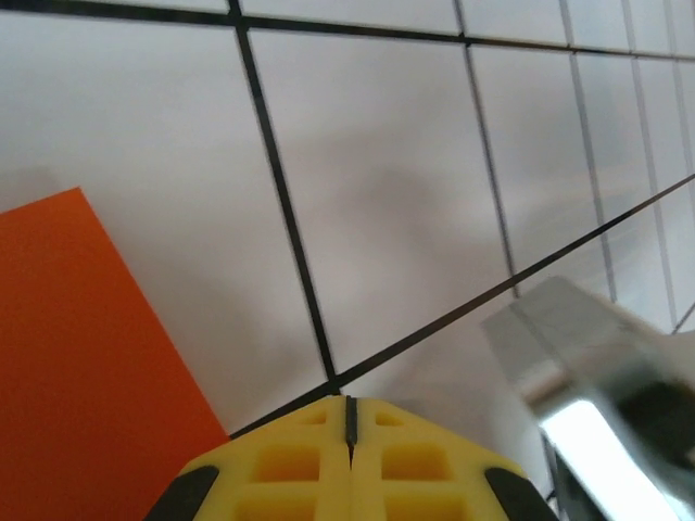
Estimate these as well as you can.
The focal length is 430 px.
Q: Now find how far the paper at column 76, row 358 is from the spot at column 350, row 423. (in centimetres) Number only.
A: 5.4
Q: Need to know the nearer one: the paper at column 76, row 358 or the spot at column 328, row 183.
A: paper at column 76, row 358
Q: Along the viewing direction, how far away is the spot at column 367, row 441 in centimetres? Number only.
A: 7.2
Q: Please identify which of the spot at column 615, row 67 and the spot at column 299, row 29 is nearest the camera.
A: spot at column 299, row 29
